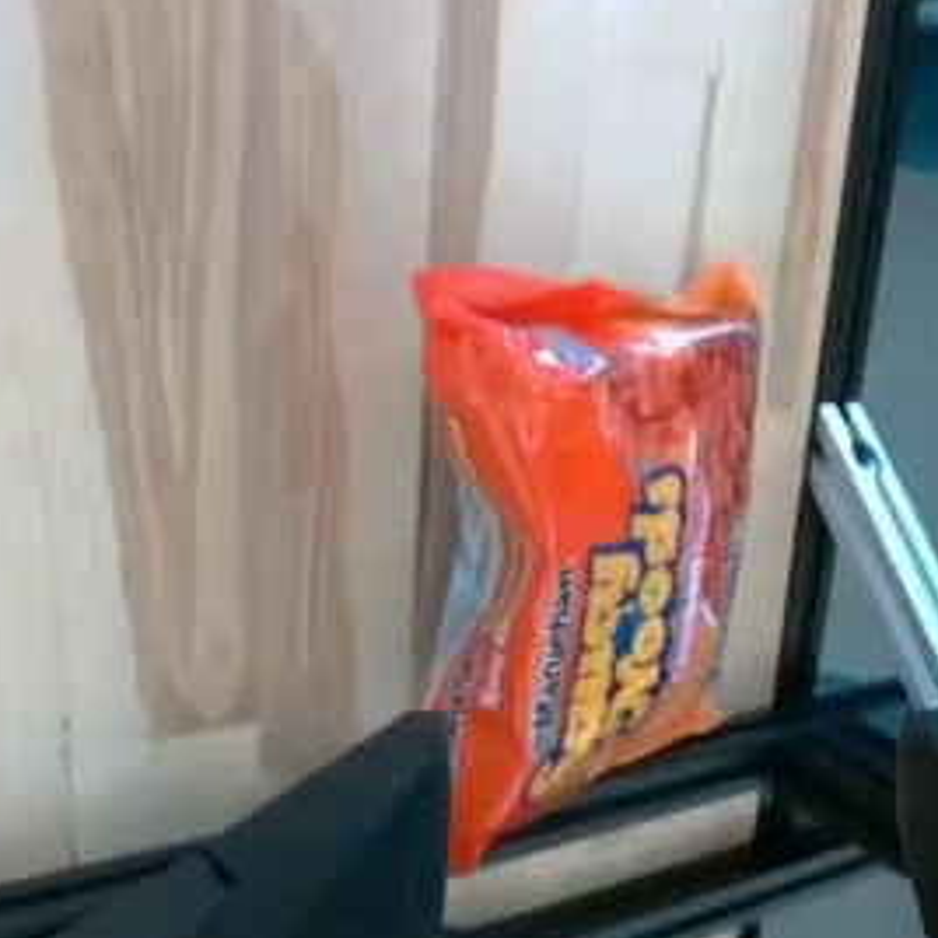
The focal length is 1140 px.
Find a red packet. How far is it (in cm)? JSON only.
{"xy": [593, 558], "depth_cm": 25.6}
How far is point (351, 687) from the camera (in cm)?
30.4
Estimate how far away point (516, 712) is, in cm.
25.5
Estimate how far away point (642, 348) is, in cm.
26.2
